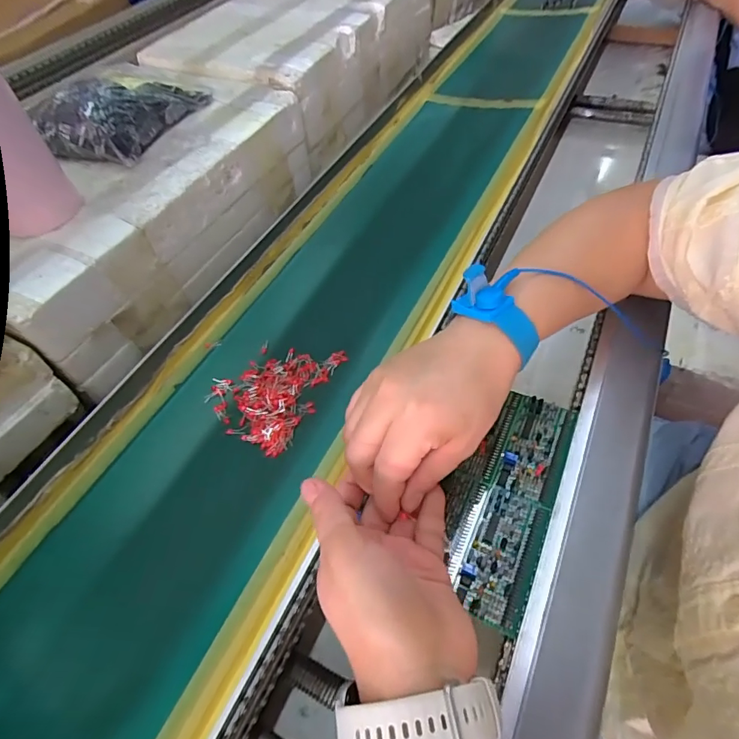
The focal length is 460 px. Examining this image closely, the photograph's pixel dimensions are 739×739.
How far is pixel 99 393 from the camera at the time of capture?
0.473 metres

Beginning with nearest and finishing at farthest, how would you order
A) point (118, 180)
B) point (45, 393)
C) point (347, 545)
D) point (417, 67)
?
point (347, 545)
point (45, 393)
point (118, 180)
point (417, 67)

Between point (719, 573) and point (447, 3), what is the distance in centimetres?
113.9

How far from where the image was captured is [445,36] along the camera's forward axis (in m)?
0.866

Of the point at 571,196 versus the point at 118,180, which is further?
the point at 571,196

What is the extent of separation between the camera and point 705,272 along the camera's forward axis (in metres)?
0.283

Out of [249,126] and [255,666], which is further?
[249,126]

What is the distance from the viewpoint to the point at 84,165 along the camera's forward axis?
1.709 ft

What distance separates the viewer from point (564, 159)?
2.570 ft

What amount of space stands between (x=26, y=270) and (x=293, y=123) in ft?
1.237

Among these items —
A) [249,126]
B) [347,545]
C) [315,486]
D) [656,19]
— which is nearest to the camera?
[347,545]

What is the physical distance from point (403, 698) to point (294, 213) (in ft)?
1.464

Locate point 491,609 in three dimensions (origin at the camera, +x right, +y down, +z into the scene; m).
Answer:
(0.074, 0.145, 0.278)

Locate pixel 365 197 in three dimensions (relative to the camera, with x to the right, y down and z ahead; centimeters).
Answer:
(-0.5, -20.7, 55.2)

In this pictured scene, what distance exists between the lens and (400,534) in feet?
0.884

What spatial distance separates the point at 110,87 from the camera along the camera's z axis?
1.656ft

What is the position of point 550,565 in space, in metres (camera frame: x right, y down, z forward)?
(0.111, 0.121, 0.283)

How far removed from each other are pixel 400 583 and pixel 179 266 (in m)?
0.439

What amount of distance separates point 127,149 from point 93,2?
84.3 cm

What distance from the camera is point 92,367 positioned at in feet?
1.516

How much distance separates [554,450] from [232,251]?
0.448 metres

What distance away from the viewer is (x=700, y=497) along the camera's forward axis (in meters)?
0.269

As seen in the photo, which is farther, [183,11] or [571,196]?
[183,11]
